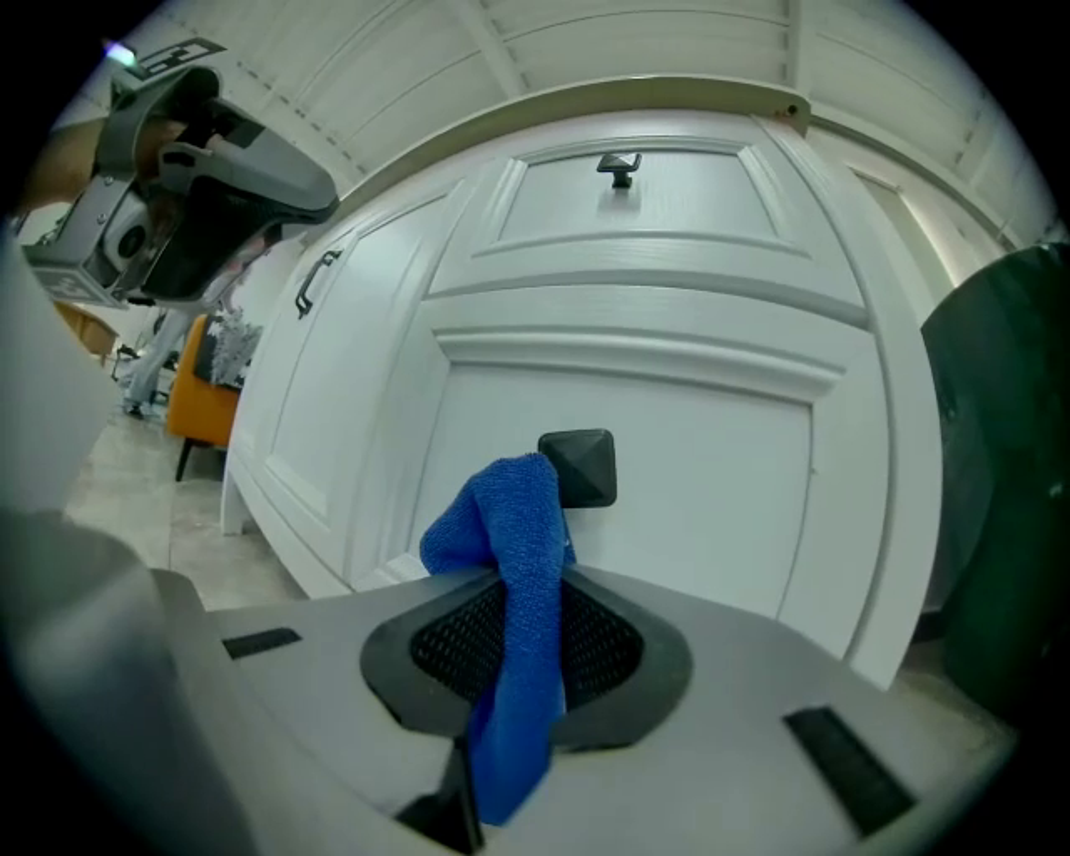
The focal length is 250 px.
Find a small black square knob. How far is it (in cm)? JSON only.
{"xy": [580, 467], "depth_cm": 9.4}
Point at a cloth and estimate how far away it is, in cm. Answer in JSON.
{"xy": [510, 560], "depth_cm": 8.7}
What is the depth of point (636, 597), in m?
0.068
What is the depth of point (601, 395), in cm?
11.6
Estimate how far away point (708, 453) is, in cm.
9.5
